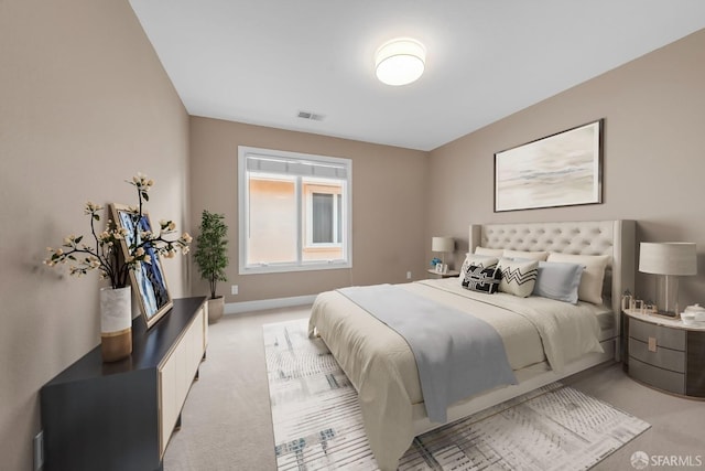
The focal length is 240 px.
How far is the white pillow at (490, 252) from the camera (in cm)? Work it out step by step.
Edges: (474, 250), (503, 253)
Real size ≈ 39.9 cm
Size in the image = √((503 - 474)² + (253 - 250)²) = 29 px
Depth = focal length × real size / size in the image = 240 × 39.9 / 29 = 330.2 cm
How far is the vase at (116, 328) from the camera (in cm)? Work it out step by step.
Edges: (115, 288), (116, 361)
Real size ≈ 34.5 cm
Size in the image = √((116 - 115)² + (361 - 288)²) = 73 px
Depth = focal length × real size / size in the image = 240 × 34.5 / 73 = 113.4 cm
